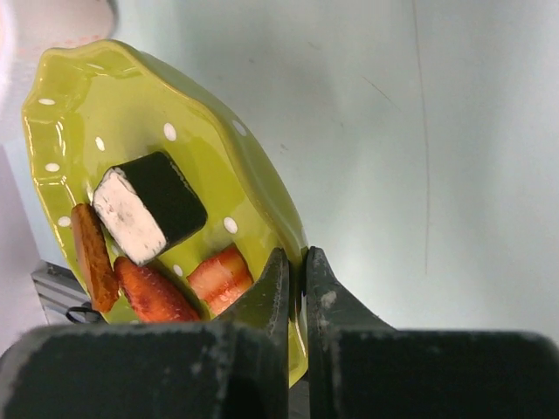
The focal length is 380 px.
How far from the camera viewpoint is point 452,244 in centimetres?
22.0

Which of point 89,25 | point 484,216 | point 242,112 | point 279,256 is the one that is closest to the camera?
point 279,256

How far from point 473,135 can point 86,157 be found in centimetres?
20.9

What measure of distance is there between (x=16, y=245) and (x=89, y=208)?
62.8 centimetres

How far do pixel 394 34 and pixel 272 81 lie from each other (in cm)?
9.2

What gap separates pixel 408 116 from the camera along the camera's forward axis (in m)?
0.213

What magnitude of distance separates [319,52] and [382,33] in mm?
43

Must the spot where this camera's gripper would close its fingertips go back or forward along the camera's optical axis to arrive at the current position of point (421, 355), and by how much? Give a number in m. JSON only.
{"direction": "back", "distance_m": 0.117}

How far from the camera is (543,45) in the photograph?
165 millimetres

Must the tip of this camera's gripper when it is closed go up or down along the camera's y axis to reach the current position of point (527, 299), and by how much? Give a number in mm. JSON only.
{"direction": "down", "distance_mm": 33}

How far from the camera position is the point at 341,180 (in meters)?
0.254

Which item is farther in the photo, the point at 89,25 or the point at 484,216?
the point at 89,25

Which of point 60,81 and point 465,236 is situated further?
point 465,236

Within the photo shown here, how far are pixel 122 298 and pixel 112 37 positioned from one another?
26.8cm

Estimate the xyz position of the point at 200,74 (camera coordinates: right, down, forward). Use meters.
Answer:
(-0.063, -0.109, 0.307)

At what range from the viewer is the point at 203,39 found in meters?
0.293

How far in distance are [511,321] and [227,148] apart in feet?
0.641

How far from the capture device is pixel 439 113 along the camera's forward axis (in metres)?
0.202

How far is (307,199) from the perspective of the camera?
0.277 meters

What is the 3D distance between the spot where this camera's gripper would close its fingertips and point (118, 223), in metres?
0.082

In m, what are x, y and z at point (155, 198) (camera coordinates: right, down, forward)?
(-0.050, -0.004, 0.155)

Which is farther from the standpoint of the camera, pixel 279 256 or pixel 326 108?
pixel 326 108

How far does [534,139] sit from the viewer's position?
178 mm

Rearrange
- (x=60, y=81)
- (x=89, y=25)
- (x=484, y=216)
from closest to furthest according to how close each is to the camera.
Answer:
1. (x=60, y=81)
2. (x=484, y=216)
3. (x=89, y=25)

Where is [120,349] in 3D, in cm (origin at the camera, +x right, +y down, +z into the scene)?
(-1.4, 1.2, 3.4)

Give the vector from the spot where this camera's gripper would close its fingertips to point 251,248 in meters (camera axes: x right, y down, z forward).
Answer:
(-0.019, -0.002, 0.006)

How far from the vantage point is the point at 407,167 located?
0.729 feet
